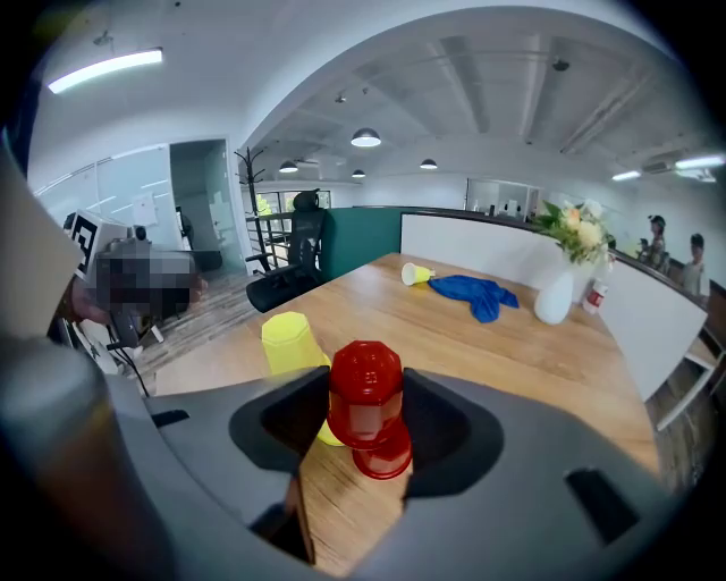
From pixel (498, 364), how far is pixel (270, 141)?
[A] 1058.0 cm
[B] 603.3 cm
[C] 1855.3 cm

B

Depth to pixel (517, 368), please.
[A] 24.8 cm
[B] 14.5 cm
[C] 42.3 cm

A

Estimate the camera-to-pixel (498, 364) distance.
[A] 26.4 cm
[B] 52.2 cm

A

